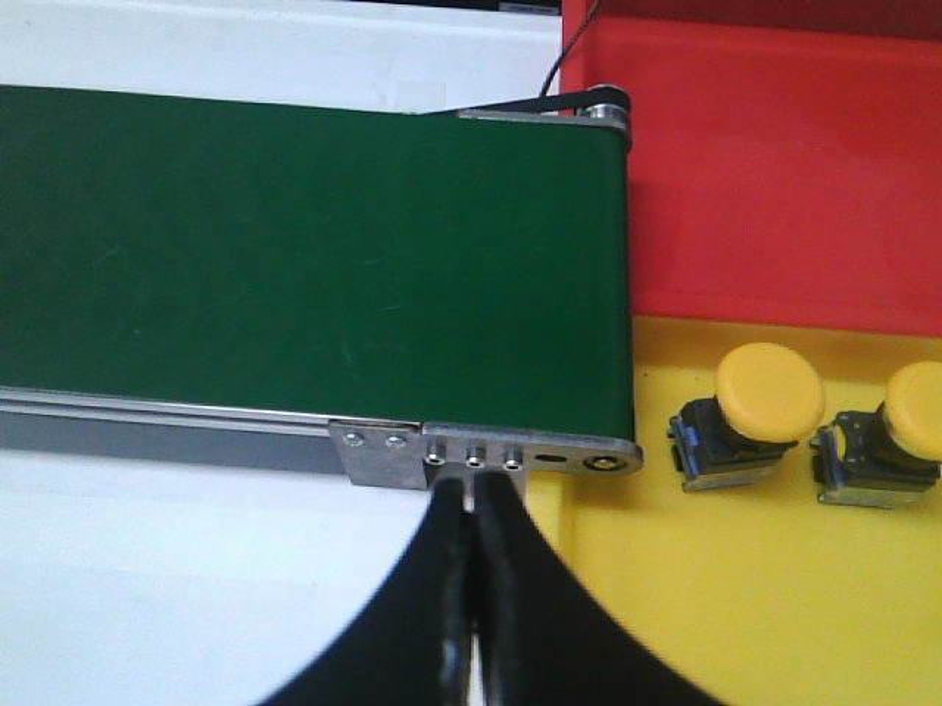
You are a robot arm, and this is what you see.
The yellow button seen at 770,393 sits toward which compass direction, east or west, if this photo was taken with the camera level and looking south?
Answer: west
Suppose the photo fades out column by column, beginning on the right. Is the red tray seen at 786,187 gone before the middle of the picture?
Answer: yes
